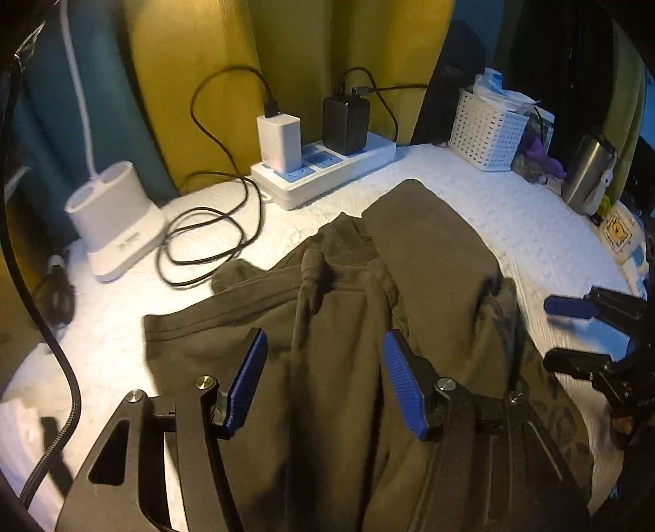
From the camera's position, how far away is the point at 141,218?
21.5 centimetres

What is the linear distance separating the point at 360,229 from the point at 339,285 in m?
0.06

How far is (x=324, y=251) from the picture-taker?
0.19m

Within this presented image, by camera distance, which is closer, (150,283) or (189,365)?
(189,365)

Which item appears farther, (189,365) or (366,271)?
(366,271)

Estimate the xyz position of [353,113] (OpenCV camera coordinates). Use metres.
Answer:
(0.029, -0.165, 0.227)

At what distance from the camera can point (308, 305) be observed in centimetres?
14.6

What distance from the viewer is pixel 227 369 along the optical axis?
0.09 m

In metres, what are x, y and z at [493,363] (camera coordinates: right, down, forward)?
(0.088, 0.048, 0.105)

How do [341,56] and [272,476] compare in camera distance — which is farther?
[341,56]

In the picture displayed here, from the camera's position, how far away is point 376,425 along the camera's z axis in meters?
0.11

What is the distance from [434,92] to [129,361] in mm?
457

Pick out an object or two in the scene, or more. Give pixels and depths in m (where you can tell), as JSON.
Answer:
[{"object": "white charger", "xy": [278, 141], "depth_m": 0.211}, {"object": "white power strip", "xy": [327, 168], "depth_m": 0.246}, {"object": "black charger", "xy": [346, 123], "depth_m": 0.233}, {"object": "steel flask", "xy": [589, 174]}]

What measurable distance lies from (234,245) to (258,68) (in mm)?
167

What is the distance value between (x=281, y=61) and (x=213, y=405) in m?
0.27

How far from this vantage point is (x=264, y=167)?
24.6 centimetres

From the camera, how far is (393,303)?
15.2cm

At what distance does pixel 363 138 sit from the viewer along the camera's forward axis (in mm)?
260
